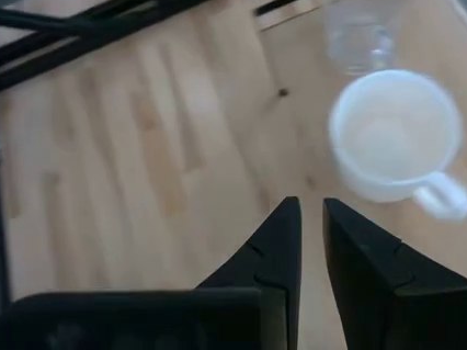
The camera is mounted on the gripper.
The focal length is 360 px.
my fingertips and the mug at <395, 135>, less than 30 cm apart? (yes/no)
yes
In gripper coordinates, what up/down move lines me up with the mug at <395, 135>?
down 3.1 cm
